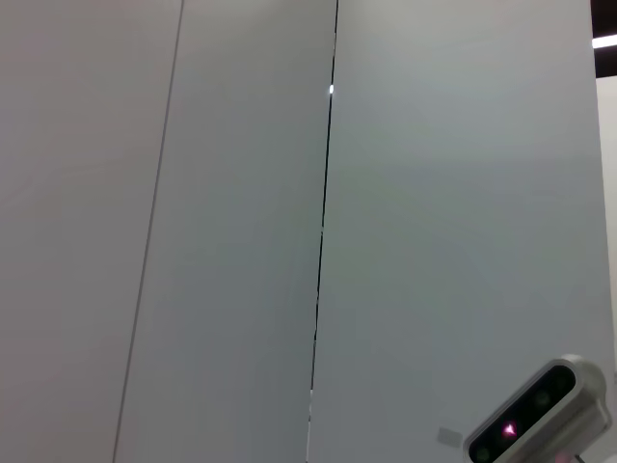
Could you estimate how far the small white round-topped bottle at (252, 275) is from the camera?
I can't spot any small white round-topped bottle.
Need depth of the point at (436, 305) from the camera.
32.6 in
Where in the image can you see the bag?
I don't see the bag anywhere in the frame.
Any grey panelled wall in view?
yes
